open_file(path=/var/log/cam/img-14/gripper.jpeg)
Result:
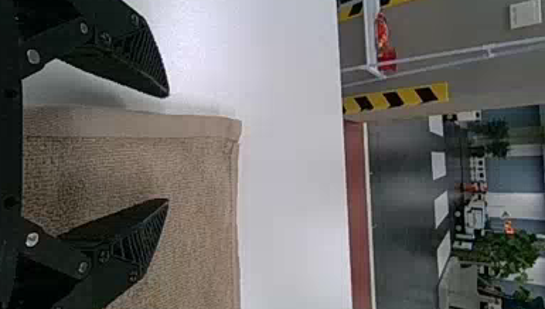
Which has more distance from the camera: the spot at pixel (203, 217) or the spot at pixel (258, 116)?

the spot at pixel (258, 116)

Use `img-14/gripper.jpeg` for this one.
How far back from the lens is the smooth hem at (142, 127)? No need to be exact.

~194 mm

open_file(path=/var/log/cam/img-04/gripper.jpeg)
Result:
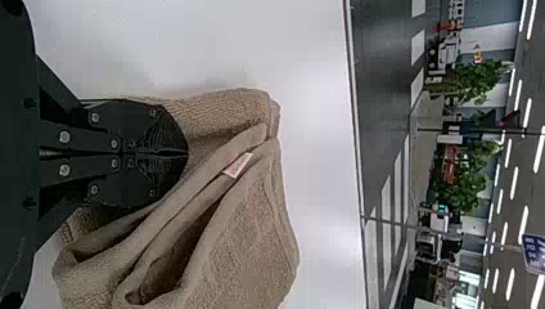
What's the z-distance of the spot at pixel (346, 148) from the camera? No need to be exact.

~455 mm

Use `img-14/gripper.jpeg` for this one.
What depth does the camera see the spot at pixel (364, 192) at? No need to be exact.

~2939 mm

